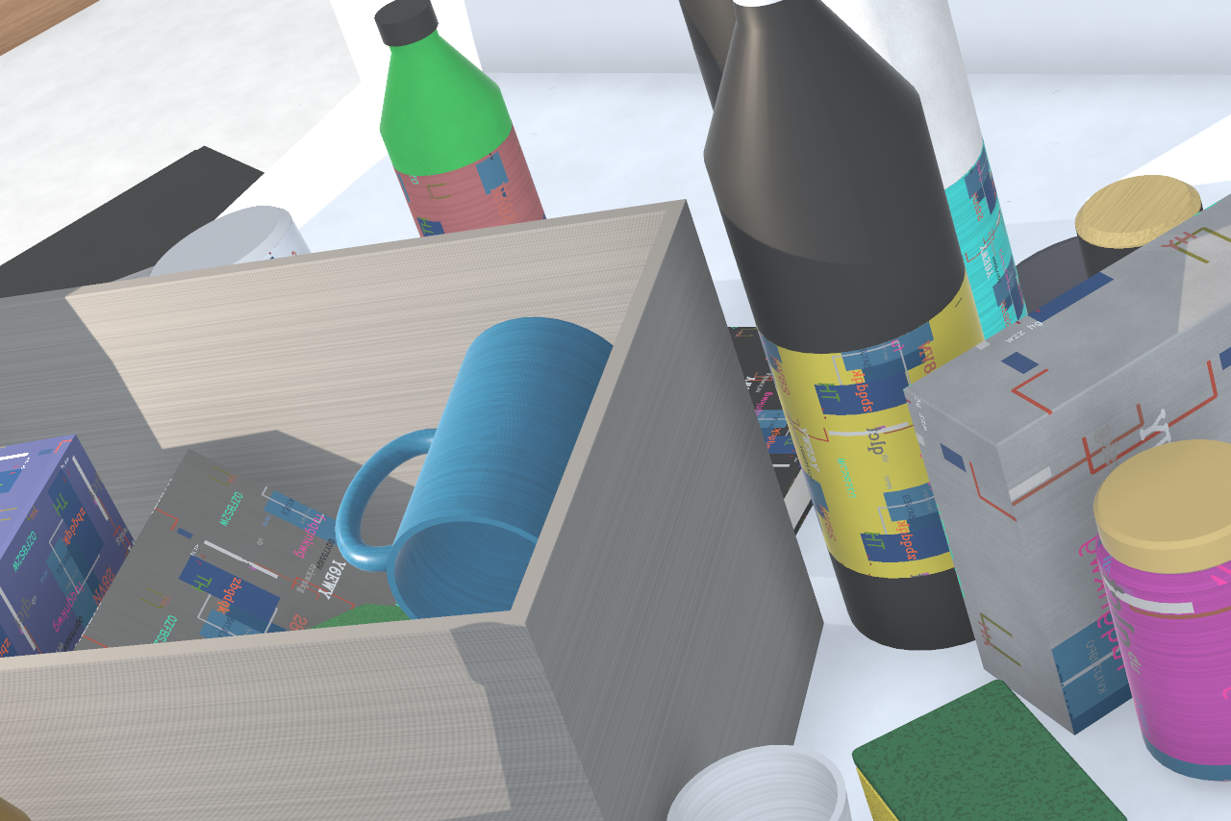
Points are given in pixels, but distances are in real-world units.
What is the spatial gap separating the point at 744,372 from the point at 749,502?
9.14 inches

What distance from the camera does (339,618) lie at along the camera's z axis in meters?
1.116

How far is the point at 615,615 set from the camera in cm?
96.6

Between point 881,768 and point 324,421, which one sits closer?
point 881,768

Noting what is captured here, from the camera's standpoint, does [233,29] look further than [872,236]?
Yes

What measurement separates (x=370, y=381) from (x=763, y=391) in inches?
9.30

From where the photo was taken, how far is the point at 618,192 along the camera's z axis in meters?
1.593

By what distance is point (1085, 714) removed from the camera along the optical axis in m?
1.097

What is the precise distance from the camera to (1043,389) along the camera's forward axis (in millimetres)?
1043

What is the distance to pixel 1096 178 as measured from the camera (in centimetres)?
144.8

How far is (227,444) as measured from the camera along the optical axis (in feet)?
3.978

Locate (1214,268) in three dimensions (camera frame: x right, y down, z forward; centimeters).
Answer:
(23.4, -5.5, 107.7)

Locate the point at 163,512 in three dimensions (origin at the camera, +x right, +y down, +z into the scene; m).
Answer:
(-0.188, 0.043, 1.149)

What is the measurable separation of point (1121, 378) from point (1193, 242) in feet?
0.285

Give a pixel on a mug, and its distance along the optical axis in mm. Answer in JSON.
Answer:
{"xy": [482, 470], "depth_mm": 1016}

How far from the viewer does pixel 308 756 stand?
0.948m

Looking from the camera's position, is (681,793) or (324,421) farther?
(324,421)

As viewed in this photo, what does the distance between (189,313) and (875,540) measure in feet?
1.003
